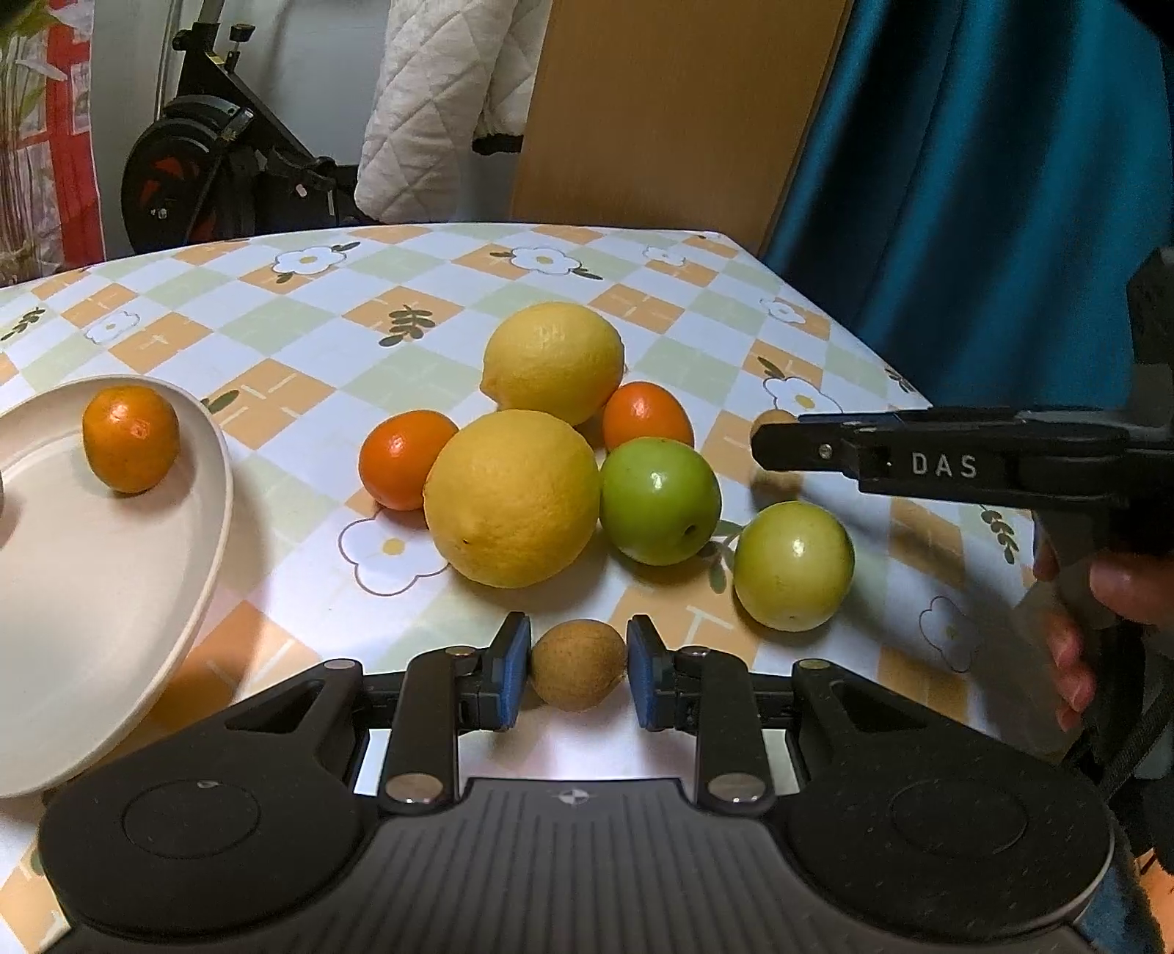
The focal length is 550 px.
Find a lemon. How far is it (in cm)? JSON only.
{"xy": [511, 492], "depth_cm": 16.0}
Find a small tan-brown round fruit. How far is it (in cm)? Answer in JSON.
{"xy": [580, 657], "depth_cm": 13.6}
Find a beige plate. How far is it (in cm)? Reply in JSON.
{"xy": [108, 581], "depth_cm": 14.7}
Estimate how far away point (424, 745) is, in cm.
7.2
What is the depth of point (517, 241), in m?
0.42
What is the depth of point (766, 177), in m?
0.53
